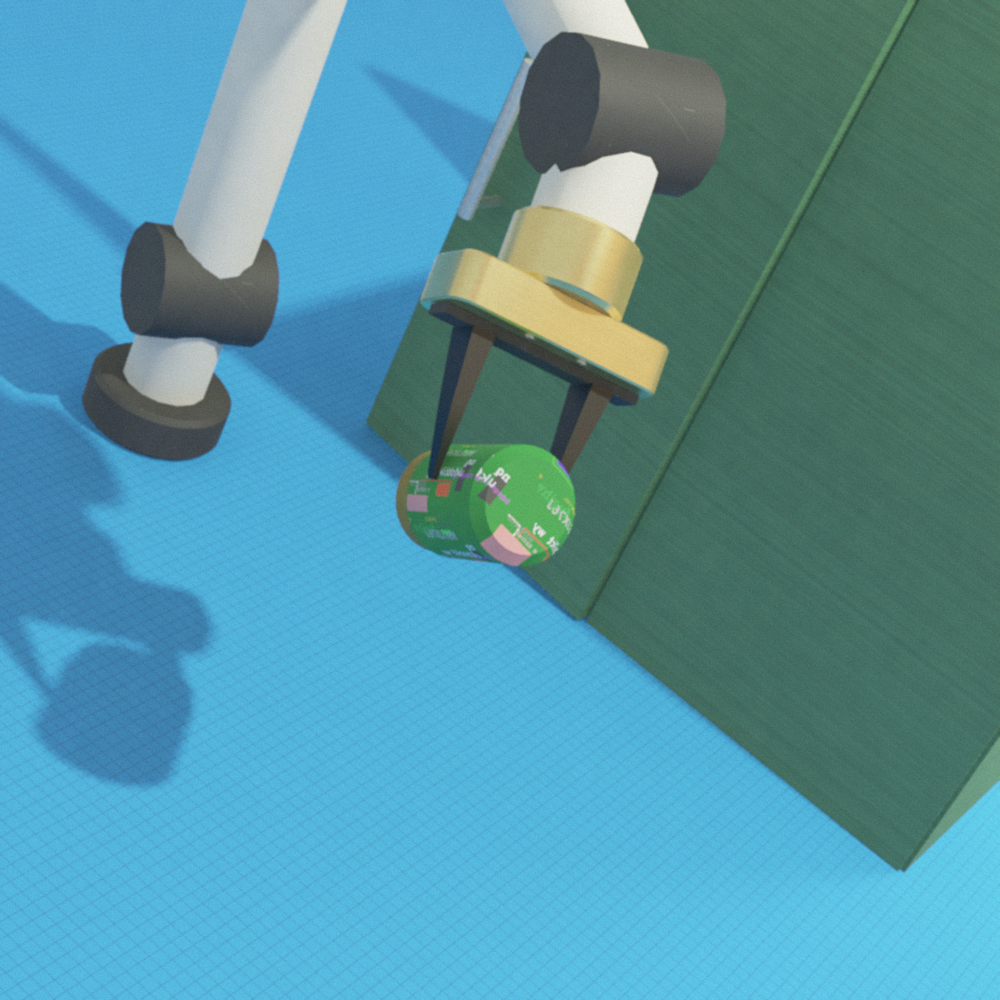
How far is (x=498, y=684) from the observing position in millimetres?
1353

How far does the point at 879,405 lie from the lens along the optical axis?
128.4cm

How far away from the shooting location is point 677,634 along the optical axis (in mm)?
1413

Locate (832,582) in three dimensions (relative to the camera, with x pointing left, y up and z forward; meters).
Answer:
(-0.219, -0.054, 1.334)

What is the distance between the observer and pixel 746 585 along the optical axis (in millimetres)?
1372

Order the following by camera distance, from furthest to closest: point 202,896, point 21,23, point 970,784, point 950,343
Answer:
1. point 21,23
2. point 970,784
3. point 950,343
4. point 202,896

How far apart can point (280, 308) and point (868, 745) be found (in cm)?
61.2

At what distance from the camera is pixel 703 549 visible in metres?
1.384

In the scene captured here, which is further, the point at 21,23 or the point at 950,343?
the point at 21,23

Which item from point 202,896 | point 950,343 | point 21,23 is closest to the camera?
point 202,896

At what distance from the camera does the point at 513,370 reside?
56.96 inches

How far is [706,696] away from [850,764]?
11.3 cm

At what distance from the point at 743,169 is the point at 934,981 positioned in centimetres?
53.0

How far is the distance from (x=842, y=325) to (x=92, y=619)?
0.505 m

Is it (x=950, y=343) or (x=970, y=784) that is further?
(x=970, y=784)

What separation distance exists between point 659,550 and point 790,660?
0.119 metres

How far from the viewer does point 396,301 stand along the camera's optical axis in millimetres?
1741

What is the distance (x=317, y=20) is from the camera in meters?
1.266

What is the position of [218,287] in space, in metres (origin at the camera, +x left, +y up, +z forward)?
(0.188, 0.142, 1.352)

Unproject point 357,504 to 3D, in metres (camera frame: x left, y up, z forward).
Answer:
(0.103, -0.003, 1.462)

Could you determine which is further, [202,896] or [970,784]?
[970,784]

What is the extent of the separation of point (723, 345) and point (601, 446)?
0.128m

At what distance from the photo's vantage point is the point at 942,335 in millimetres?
1249
